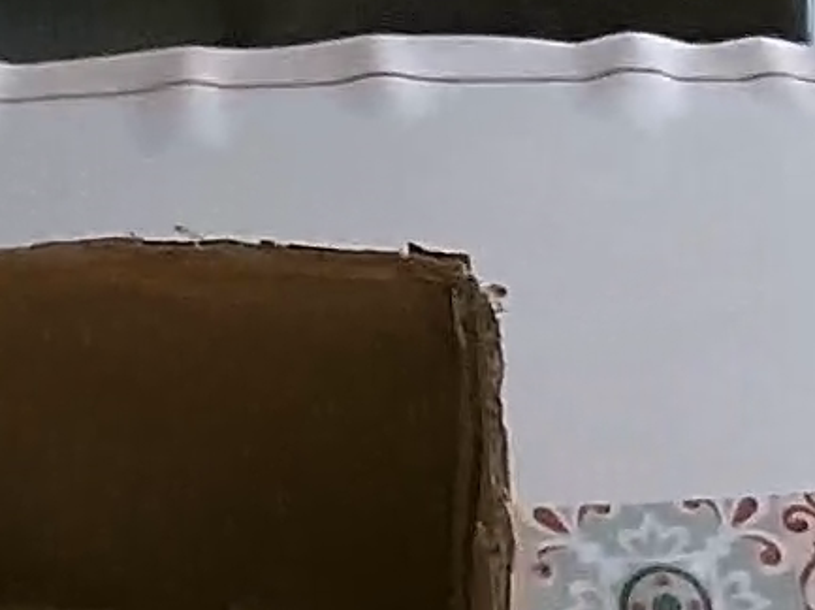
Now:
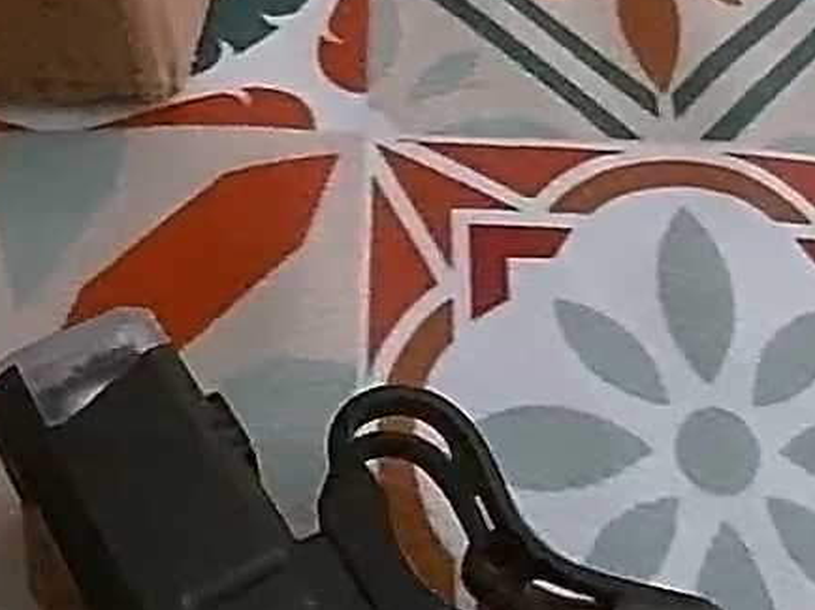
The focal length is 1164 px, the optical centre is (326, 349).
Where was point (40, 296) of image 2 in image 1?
out of view
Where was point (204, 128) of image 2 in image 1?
out of view
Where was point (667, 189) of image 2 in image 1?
out of view
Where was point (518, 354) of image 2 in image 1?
out of view
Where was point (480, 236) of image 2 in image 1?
out of view
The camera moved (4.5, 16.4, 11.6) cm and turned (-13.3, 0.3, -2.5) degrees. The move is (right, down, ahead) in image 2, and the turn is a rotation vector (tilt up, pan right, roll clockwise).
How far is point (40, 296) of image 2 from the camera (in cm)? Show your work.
In image 1: out of view, so can't triangulate
Estimated depth ≈ 15.6 cm
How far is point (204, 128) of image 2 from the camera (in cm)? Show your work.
In image 1: out of view, so can't triangulate
Estimated depth ≈ 17.1 cm
